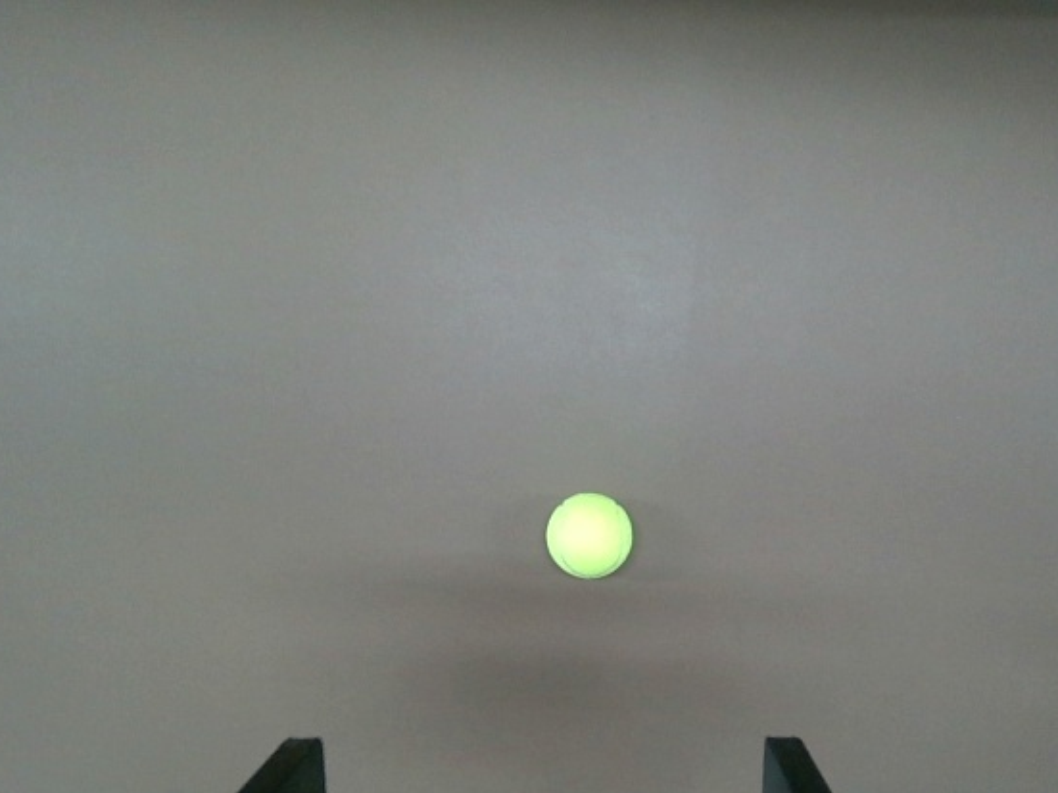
Edge to edge, the tennis ball spans 6.6 cm.
The tennis ball appears at a camera distance of 55.8 cm.
